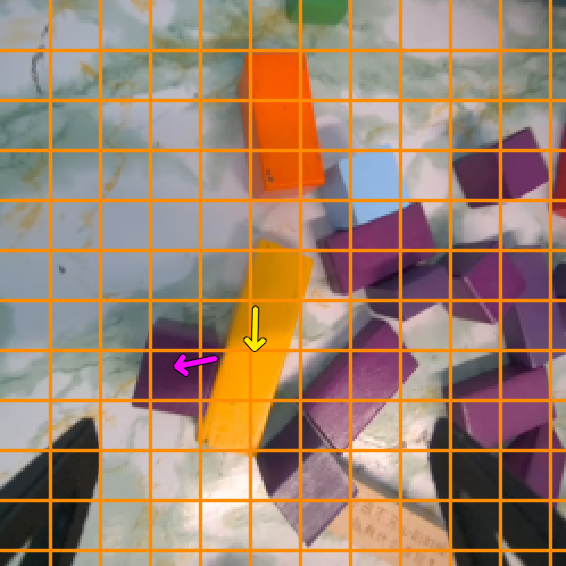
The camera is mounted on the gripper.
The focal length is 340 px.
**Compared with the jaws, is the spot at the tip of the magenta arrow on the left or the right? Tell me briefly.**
Left!

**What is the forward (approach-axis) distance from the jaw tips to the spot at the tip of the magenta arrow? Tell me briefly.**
0.04 metres ahead.

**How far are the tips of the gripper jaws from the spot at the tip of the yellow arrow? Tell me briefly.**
About 0.06 metres.

